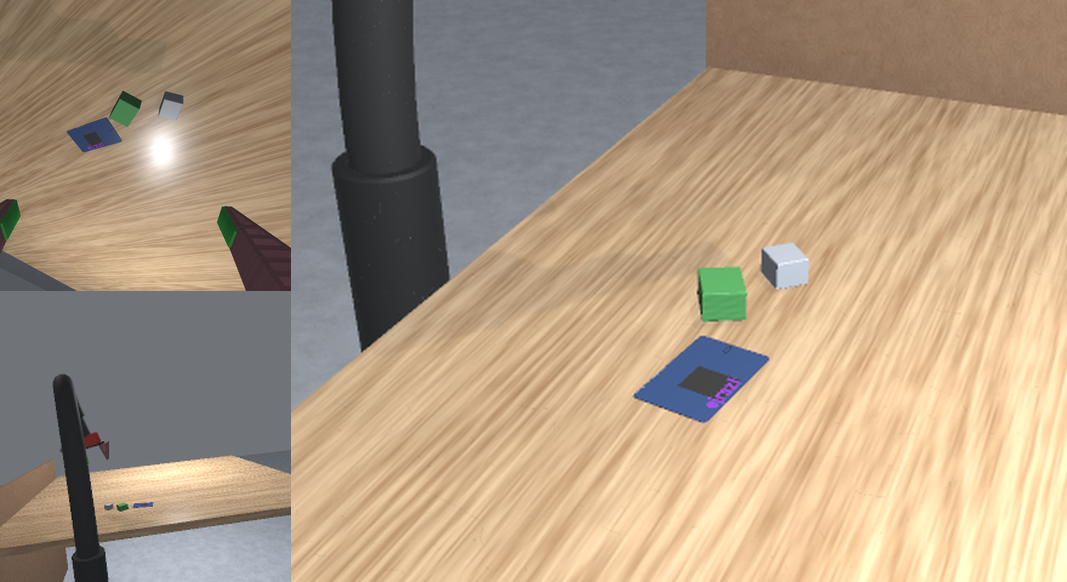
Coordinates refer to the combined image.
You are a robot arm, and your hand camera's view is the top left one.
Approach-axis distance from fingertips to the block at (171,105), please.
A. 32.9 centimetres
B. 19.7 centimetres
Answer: B
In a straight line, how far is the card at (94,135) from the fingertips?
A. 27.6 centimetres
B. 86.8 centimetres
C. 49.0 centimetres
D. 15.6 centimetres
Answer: A
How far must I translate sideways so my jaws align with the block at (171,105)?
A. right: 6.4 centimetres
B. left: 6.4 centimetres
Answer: A
